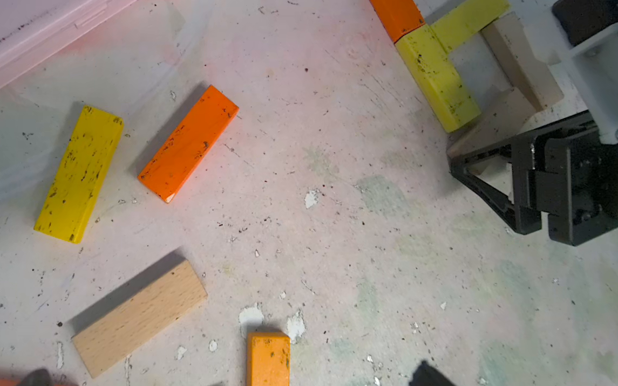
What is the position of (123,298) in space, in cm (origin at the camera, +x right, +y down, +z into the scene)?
(-13.1, 7.0, 24.0)

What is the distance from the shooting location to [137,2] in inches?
10.38

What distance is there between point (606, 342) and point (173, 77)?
0.432 m

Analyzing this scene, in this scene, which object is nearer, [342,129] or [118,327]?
[118,327]

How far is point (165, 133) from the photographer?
26.2 centimetres

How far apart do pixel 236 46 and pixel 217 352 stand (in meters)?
0.223

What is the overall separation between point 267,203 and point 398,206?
0.112 metres

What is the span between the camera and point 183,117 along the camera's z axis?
0.268 metres

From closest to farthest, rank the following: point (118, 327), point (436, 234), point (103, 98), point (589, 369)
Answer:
point (118, 327)
point (103, 98)
point (436, 234)
point (589, 369)

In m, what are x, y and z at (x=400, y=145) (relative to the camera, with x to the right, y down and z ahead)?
(0.074, -0.039, 0.336)

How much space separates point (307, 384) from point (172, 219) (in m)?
0.151

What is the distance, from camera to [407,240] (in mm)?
328

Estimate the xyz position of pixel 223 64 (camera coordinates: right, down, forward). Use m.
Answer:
(-0.071, -0.098, 0.285)

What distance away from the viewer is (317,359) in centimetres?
28.8

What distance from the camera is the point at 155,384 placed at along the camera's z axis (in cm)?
24.3

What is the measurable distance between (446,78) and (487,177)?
8.6cm

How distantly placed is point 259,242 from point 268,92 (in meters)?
0.114

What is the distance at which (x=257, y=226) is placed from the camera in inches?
11.06

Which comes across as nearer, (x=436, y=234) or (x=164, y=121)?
(x=164, y=121)

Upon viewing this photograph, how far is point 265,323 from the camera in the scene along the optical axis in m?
0.276

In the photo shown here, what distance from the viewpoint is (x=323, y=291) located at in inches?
11.62

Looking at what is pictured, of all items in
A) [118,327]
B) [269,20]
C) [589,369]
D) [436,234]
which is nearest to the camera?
[118,327]

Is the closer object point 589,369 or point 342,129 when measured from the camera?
point 342,129
